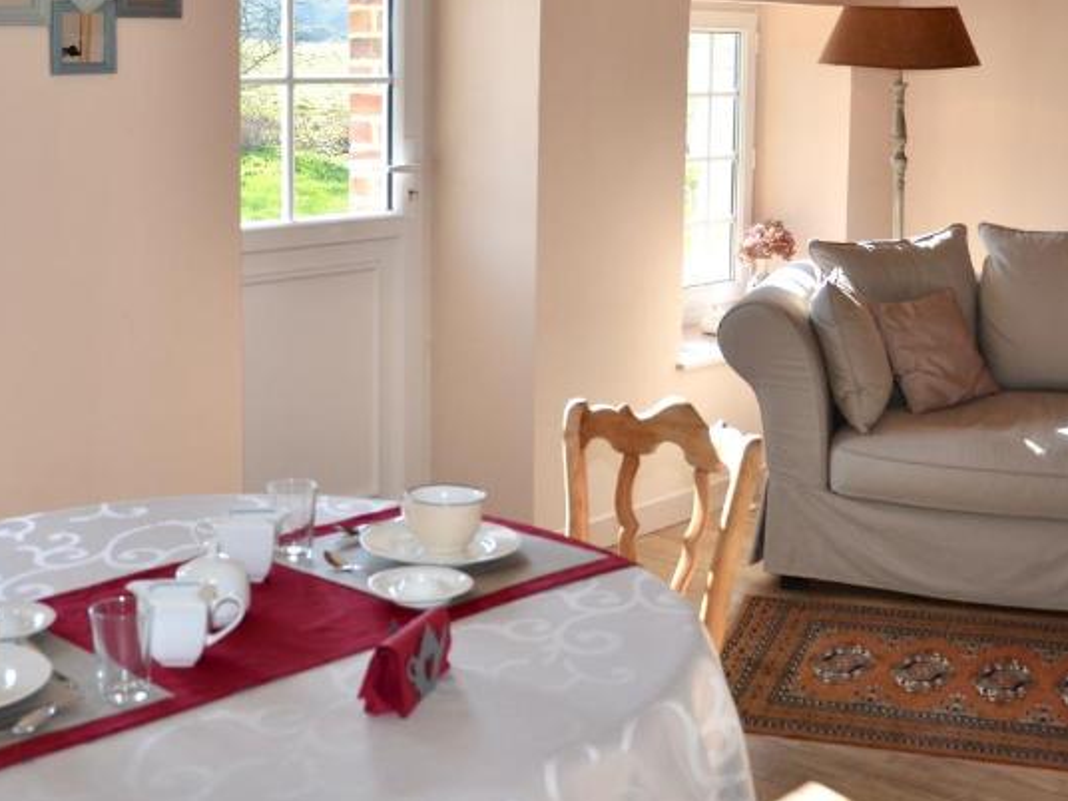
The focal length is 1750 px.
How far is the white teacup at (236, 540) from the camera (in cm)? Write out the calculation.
Endpoints: (251, 507), (252, 583)
Real span ≈ 10.0 cm
Span in pixels = sqrt((252 - 251)^2 + (583 - 507)^2) = 76 px
Distance = focal length * real span / span in pixels = 1750 * 10.0 / 76 = 230.3 cm
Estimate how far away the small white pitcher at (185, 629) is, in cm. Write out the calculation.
Endpoints: (136, 613), (244, 613)
Real span ≈ 12.5 cm
Span in pixels = 244 - 136 = 108 px
Distance = focal length * real span / span in pixels = 1750 * 12.5 / 108 = 202.5 cm
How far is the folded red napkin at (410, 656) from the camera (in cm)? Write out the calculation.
Endpoints: (450, 615), (364, 710)
Real span ≈ 14.2 cm
Span in pixels = sqrt((450 - 364)^2 + (710 - 615)^2) = 128 px
Distance = focal length * real span / span in pixels = 1750 * 14.2 / 128 = 194.1 cm
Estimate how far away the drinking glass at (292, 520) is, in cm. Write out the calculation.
Endpoints: (292, 477), (292, 563)
Real span ≈ 12.1 cm
Span in pixels = 563 - 477 = 86 px
Distance = focal length * real span / span in pixels = 1750 * 12.1 / 86 = 246.2 cm
